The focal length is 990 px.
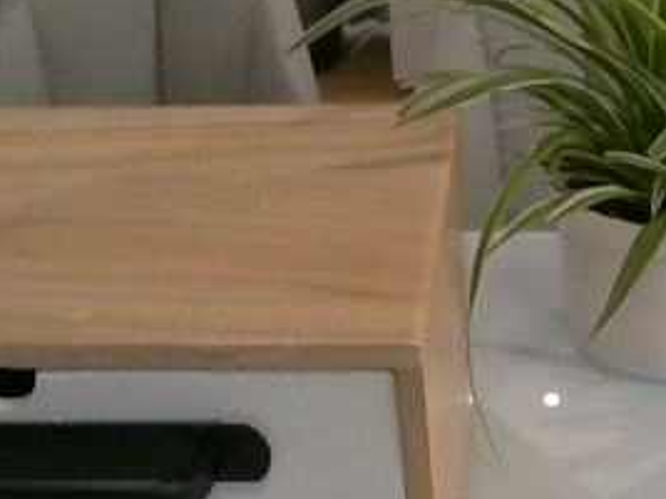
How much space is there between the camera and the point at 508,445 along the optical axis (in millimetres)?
653

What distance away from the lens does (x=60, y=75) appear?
4.406 ft

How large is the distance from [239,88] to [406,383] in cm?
97.0

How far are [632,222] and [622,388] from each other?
13.8cm

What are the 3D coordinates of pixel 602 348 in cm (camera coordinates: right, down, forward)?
(19.5, 7.1, 69.9)

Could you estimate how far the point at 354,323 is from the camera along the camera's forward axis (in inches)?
15.38

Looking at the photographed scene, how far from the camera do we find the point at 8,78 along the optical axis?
128.5cm

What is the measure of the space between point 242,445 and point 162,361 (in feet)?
0.15

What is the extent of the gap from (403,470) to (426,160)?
0.618ft

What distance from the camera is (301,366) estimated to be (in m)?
0.39

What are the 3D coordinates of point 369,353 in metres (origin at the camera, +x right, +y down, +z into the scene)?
(0.014, 0.040, 0.379)

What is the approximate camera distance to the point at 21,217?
0.51 metres

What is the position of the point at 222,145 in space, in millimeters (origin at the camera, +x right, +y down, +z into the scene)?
(-58, -56, 570)

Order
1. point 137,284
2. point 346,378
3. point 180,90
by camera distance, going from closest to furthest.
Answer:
point 346,378 → point 137,284 → point 180,90

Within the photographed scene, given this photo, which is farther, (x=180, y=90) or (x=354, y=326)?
(x=180, y=90)

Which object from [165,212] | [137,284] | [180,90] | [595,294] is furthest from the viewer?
[180,90]

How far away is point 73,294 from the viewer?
435 mm

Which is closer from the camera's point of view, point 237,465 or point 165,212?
point 237,465

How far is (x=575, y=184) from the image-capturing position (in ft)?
2.15

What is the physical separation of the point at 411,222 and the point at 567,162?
230 millimetres

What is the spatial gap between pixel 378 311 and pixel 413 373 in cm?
3.1

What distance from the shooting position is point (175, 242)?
0.47 m

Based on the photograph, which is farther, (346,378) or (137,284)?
(137,284)
